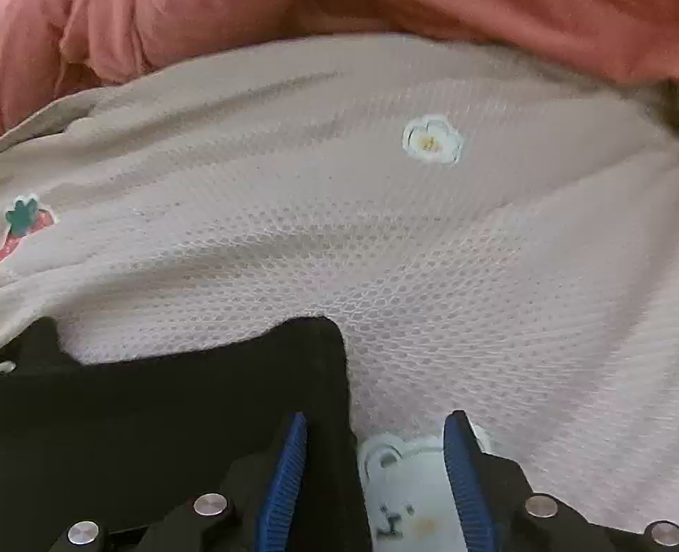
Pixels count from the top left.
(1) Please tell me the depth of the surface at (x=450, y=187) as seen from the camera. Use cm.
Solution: 21.0
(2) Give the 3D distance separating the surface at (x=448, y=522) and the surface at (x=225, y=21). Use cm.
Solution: 33.4
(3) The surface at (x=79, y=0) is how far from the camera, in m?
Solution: 0.259
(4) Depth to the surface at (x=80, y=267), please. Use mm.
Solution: 195
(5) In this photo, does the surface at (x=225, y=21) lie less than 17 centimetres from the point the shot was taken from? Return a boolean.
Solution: False
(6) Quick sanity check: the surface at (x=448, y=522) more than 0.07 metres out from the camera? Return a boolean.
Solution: True
